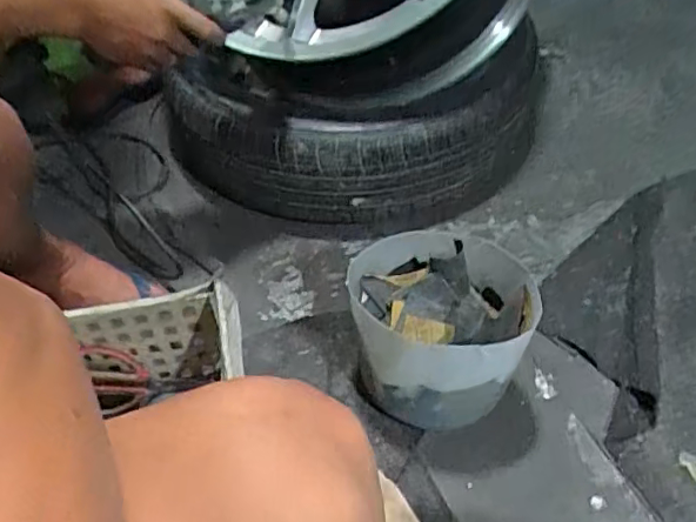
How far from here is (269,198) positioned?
34.70 inches

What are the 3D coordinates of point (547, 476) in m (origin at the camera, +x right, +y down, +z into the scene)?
(0.193, 0.209, 0.651)

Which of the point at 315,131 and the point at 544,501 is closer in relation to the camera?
the point at 544,501

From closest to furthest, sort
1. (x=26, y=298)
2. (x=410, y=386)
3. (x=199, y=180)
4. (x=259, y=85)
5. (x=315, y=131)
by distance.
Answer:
1. (x=26, y=298)
2. (x=410, y=386)
3. (x=315, y=131)
4. (x=259, y=85)
5. (x=199, y=180)

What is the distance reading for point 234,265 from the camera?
2.934ft

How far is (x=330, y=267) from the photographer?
0.850 m

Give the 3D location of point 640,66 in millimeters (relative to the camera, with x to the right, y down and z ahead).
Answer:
(449, -300, 1044)

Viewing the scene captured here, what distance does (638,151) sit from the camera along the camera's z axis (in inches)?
36.19

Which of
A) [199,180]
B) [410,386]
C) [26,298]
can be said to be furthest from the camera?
[199,180]

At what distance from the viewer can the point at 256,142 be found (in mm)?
846

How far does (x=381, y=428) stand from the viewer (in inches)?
26.76

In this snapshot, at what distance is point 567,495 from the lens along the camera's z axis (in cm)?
63.8

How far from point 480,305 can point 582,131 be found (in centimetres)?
44.3

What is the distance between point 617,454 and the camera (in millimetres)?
661

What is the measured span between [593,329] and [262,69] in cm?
50.3

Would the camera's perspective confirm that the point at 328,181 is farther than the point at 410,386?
Yes

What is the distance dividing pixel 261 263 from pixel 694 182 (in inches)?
22.46

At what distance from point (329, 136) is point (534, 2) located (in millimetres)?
352

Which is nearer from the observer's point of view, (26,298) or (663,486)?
(26,298)

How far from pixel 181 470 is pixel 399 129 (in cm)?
60.5

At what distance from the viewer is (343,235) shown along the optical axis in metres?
0.902

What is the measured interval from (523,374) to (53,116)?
758 mm

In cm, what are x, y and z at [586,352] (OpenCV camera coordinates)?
(25.5, 9.8, 72.4)
